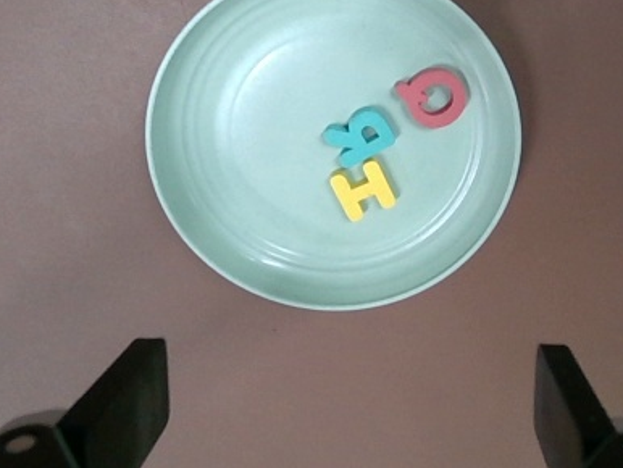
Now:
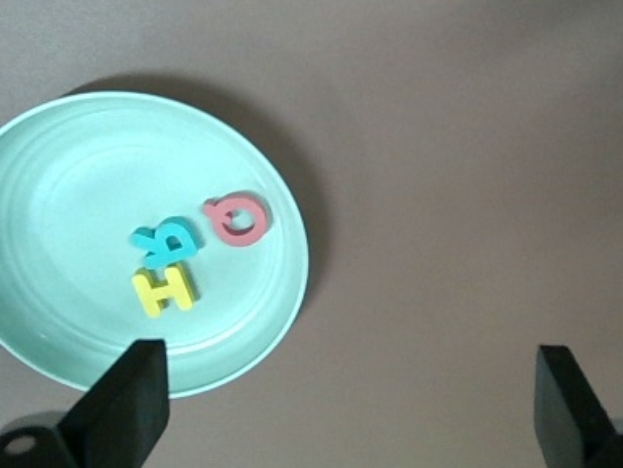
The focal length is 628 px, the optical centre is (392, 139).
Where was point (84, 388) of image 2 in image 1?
[299, 303]
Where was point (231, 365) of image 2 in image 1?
[446, 259]
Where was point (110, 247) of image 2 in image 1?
[302, 151]
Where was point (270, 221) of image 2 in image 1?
[468, 95]
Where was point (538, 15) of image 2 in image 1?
out of view
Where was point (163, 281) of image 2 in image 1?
[362, 179]
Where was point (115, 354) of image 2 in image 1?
[320, 268]
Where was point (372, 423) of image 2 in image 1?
[591, 310]
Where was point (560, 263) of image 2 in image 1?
out of view
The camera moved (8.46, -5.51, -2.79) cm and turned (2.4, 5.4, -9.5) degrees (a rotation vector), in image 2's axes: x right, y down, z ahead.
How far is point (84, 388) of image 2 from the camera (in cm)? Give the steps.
Same point in image 1: (299, 303)
Lens distortion: small
Corrected for the turn = (299, 303) rotated by (-2.4, -5.4, 9.5) degrees = (207, 312)
Disparity in x = 207 − 84 = 123 px
Pixels from centre = 207 − 392 = -185 px
Depth = (focal length × move right − pixels from centre × move ahead) ÷ disparity = (628 × 8.46 − (-185) × (-2.79)) ÷ 123 = (5312.88 − 516.15) ÷ 123 = 4796.73 ÷ 123 = 39.0 cm
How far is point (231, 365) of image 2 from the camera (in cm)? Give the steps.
Same point in image 1: (446, 259)
Lens distortion: small
Corrected for the turn = (446, 259) rotated by (-2.4, -5.4, 9.5) degrees = (364, 289)
Disparity in x = 364 − 231 = 133 px
Pixels from centre = 364 − 392 = -28 px
Depth = (focal length × move right − pixels from centre × move ahead) ÷ disparity = (628 × 8.46 − (-28) × (-2.79)) ÷ 133 = (5312.88 − 78.12) ÷ 133 = 5234.76 ÷ 133 = 39.4 cm
